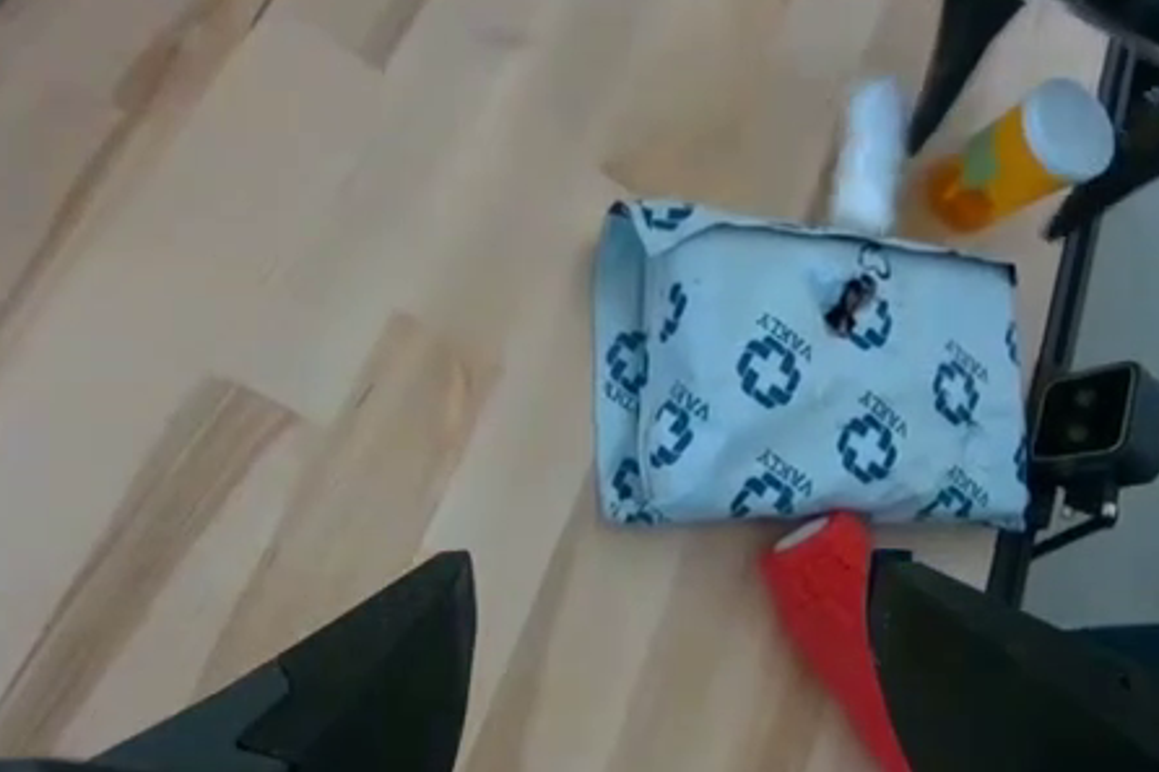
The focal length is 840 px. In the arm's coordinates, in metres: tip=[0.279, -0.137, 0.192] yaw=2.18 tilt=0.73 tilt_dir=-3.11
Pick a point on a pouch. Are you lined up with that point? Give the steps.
Pouch: at (814, 380)
Where the gripper would land if lowered straight down: (370, 631)
Gap right in the picture ≈ 0.147 m
Gap up in the picture ≈ 0.090 m
Picture right, in the arm's axes = (cos(yaw), sin(yaw)) = (cos(2.18), sin(2.18)) = (-0.572, 0.820)
Picture up, in the arm's axes = (-sin(yaw), cos(yaw)) = (-0.820, -0.572)
Move = gap right · picture right + gap up · picture up = 0.147 · (-0.572, 0.820) + 0.090 · (-0.820, -0.572) = (-0.158, 0.069) m
Goal = tip + move = (0.279, -0.137) + (-0.158, 0.069) = (0.121, -0.068) m
Length of the move = √((-0.158)² + 0.069²) = 0.172 m
Lined up (within 0.02 m)? 0.172 ≥ 0.02, so no
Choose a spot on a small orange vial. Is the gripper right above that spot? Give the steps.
Small orange vial: at (980, 178)
Where the gripper would land if lowered straight down: (370, 631)
Gap right in the picture ≈ 0.264 m
Gap up in the picture ≈ 0.211 m
Picture right, in the arm's axes = (cos(yaw), sin(yaw)) = (cos(2.18), sin(2.18)) = (-0.572, 0.820)
Picture up, in the arm's axes = (-sin(yaw), cos(yaw)) = (-0.820, -0.572)
Move = gap right · picture right + gap up · picture up = 0.264 · (-0.572, 0.820) + 0.211 · (-0.820, -0.572) = (-0.324, 0.096) m
Goal = tip + move = (0.279, -0.137) + (-0.324, 0.096) = (-0.045, -0.041) m
Length of the move = √((-0.324)² + 0.096²) = 0.338 m
Lined up (within 0.02 m)? 0.338 ≥ 0.02, so no
